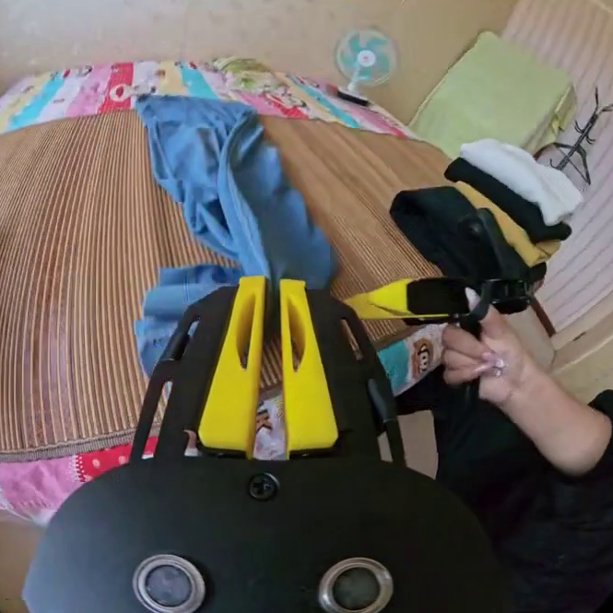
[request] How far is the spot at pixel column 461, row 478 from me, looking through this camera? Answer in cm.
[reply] 46.2
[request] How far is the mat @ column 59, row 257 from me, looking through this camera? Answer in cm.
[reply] 30.9
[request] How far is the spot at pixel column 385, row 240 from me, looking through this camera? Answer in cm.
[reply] 60.9
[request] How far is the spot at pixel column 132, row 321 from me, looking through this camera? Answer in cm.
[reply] 31.2
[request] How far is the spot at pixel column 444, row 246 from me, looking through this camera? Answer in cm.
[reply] 57.2
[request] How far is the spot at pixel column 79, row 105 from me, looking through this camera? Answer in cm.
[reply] 52.9
